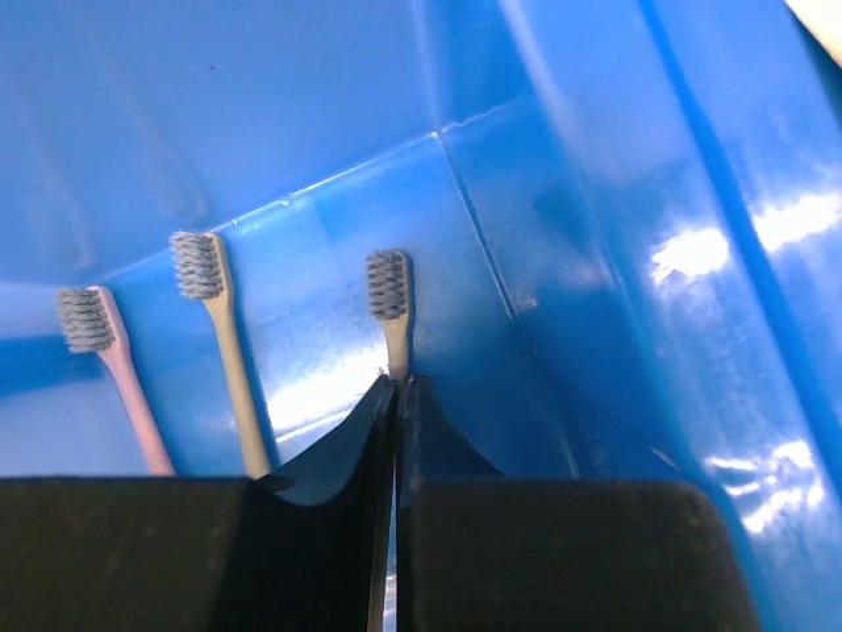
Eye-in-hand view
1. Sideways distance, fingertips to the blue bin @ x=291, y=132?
Best guess: 2.3 centimetres left.
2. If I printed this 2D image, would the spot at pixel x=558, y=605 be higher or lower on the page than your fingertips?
In the 2D image, the spot at pixel x=558, y=605 appears lower than the fingertips.
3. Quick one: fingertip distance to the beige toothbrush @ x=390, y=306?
2.4 centimetres from the fingertips.
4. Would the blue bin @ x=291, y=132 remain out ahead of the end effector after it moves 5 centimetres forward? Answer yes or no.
No.
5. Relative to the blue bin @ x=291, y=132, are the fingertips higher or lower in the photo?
In the photo, the fingertips appear lower than the blue bin @ x=291, y=132.
